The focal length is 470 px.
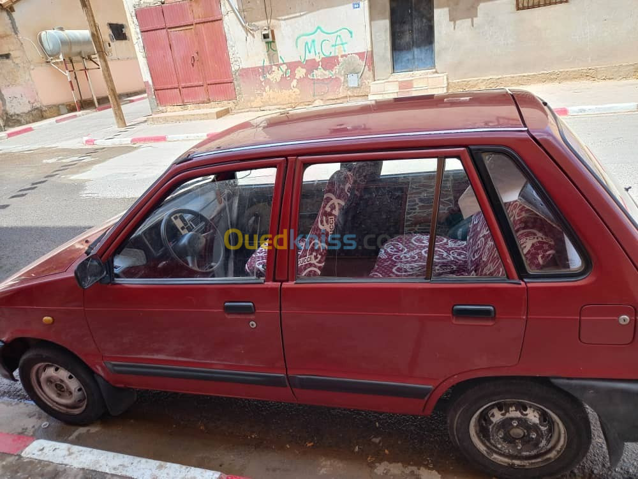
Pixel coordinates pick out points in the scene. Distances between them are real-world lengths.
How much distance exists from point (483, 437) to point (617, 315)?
2.71ft

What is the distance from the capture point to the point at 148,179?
864 centimetres

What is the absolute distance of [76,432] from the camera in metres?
2.87

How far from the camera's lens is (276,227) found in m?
2.15

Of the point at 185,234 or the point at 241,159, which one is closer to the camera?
the point at 241,159

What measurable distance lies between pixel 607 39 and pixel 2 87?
22.0 m

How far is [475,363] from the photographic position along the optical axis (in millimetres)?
1956

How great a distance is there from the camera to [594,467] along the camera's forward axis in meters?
2.21

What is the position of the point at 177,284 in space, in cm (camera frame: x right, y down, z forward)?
(-71, 23, 233)

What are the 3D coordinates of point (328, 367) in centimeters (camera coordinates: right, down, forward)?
(5, 61, 221)

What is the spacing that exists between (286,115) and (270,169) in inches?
32.9

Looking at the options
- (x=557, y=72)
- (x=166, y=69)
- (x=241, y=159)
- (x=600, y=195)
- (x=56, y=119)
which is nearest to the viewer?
(x=600, y=195)

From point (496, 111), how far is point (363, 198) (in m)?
0.75

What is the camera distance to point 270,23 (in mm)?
13336

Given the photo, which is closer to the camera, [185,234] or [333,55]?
[185,234]

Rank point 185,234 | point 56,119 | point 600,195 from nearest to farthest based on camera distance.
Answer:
point 600,195
point 185,234
point 56,119

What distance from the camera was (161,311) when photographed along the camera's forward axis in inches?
93.0

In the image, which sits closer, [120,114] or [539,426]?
[539,426]

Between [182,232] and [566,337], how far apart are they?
2.04m

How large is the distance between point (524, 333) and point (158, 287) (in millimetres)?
1705

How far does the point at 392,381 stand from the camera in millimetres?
2139

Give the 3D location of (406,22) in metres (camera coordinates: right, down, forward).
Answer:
(2.35, -5.83, 12.51)

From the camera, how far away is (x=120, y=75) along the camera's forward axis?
84.9 ft
